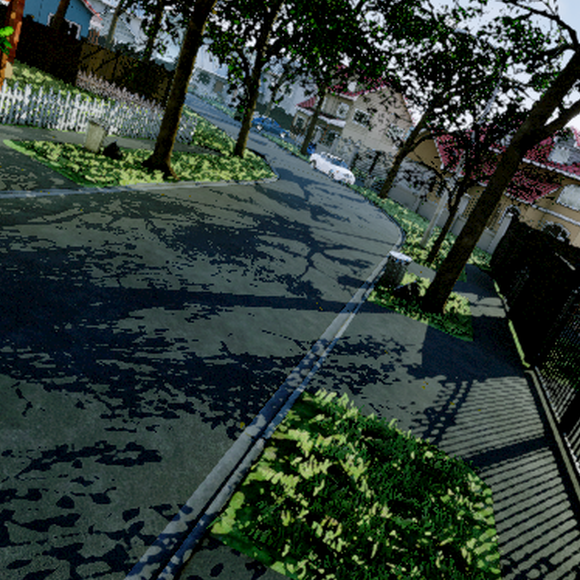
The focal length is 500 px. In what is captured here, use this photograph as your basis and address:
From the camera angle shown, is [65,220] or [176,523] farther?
[65,220]

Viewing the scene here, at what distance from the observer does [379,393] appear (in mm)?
7848

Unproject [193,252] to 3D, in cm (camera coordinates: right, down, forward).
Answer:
(-206, -84, 1078)

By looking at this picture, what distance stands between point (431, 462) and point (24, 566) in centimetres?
462

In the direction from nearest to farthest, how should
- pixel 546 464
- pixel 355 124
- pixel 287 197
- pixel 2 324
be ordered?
pixel 2 324 → pixel 546 464 → pixel 287 197 → pixel 355 124

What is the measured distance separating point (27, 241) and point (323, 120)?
5025cm

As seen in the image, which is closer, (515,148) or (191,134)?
(515,148)

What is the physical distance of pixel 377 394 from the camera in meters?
7.78

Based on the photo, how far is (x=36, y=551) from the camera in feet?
12.5

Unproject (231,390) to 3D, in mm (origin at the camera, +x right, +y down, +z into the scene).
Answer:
(-745, 1297, 6602)

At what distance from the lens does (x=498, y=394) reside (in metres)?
9.37

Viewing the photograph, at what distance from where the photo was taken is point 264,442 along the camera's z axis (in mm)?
5793

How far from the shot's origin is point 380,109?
5163 centimetres

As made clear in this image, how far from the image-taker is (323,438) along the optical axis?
6121 millimetres

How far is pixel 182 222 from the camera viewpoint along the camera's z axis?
12454mm

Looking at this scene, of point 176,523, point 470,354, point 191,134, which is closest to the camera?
point 176,523

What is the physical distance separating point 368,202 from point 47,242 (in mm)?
23881

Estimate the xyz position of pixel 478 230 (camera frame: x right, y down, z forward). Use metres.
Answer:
(4.74, -1.52, 12.14)

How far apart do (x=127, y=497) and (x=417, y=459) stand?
358 cm

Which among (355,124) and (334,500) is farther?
(355,124)

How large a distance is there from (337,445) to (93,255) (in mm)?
5455

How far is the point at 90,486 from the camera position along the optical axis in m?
4.49

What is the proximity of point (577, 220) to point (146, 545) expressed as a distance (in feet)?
124
